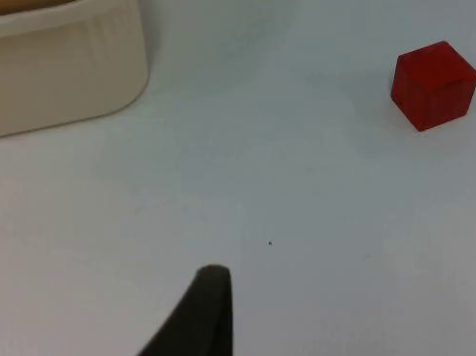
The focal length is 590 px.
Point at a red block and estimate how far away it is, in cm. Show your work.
Position in the image: (434, 86)
Edges: (392, 100), (475, 70)
Apparent size = sqrt((475 - 392)**2 + (100 - 70)**2) = 88 px
Physical size ~ 7.7 cm
Distance from the camera = focal length * physical size / apparent size = 590 * 7.7 / 88 = 51.6 cm
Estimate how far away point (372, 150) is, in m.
0.513
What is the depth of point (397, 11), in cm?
64.4
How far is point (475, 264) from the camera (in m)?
0.436
